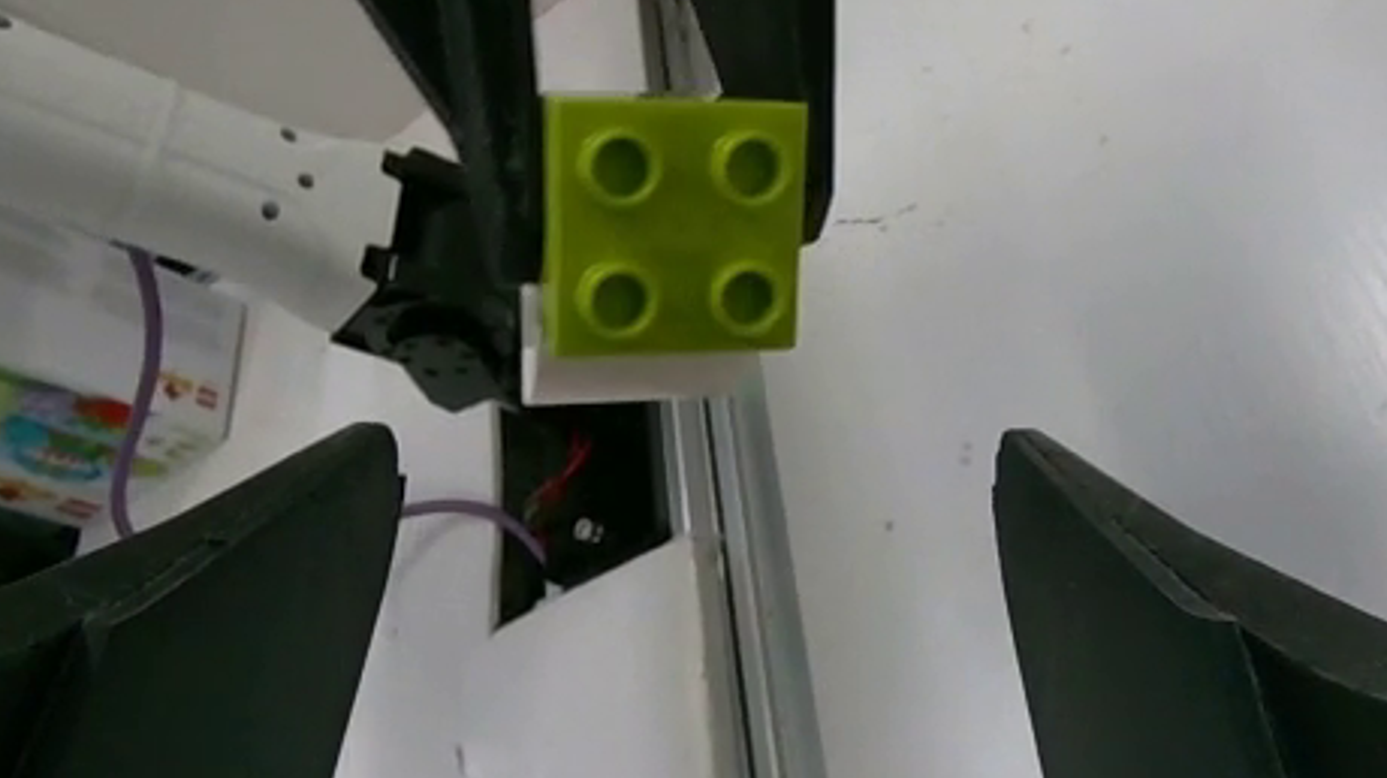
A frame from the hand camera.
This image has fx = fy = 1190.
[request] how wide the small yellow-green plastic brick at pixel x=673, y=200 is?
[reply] 31 mm
